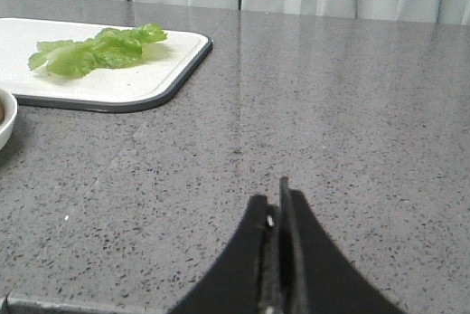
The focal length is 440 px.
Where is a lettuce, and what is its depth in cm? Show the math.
Pixel: (116, 48)
Endpoints: (29, 66), (166, 37)
Span in pixels = sqrt((166 - 29)**2 + (66 - 37)**2) = 140 px
Physical span ~ 13.9 cm
Distance = focal length * physical span / span in pixels = 440 * 13.9 / 140 = 43.7 cm
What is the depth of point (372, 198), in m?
0.284
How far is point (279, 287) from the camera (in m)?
0.095
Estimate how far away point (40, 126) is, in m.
0.350
